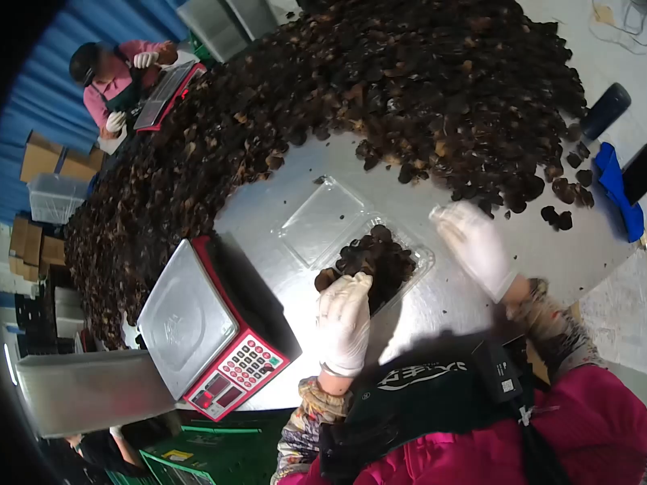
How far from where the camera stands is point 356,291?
288 millimetres

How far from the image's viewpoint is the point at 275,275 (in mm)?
479

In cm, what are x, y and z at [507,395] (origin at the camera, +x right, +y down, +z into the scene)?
(16.1, 14.0, 14.5)

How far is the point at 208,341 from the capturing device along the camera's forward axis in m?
0.385

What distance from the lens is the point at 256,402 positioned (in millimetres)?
454

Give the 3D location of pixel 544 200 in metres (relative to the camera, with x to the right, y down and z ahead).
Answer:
(0.408, -0.082, 0.321)

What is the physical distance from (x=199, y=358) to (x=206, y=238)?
25.8 centimetres

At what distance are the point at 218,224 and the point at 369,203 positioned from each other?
35.8 cm

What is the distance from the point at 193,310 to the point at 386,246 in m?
0.369

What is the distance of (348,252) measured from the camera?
406mm

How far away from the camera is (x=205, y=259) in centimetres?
45.2

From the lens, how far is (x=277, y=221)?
49.9cm

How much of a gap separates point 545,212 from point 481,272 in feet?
0.770

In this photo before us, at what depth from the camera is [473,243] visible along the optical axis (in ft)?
0.873

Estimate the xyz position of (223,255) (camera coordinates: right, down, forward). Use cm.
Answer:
(-23.1, 2.8, 53.5)

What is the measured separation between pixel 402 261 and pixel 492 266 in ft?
0.477

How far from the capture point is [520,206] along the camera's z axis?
1.102ft
